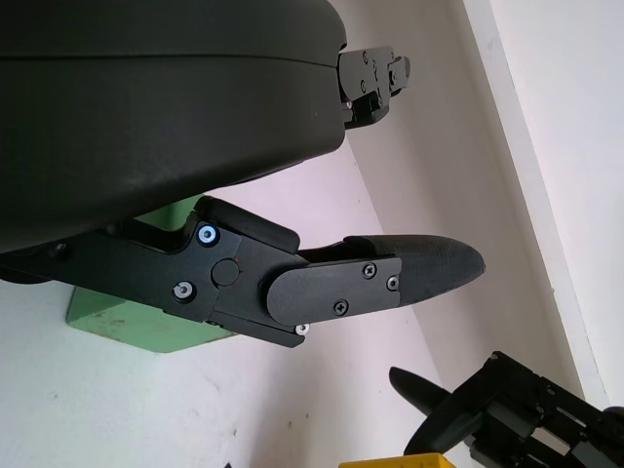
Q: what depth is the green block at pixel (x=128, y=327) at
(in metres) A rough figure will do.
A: Depth: 0.13 m.
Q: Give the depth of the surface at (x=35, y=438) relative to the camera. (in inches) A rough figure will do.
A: The camera is 4 in from the surface at (x=35, y=438).
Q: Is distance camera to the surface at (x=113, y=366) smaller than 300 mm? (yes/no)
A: Yes
